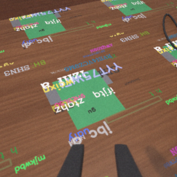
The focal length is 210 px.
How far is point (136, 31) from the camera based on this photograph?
0.993 ft

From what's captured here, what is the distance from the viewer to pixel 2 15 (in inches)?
63.48

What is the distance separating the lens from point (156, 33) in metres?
0.301

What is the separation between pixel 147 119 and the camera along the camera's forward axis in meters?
0.199

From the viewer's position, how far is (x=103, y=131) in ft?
0.624

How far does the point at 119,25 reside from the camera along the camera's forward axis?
1.028 feet

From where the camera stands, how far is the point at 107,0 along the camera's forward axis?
1.200 feet

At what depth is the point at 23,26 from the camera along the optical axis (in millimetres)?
304

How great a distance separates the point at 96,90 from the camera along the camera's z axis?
0.225 metres
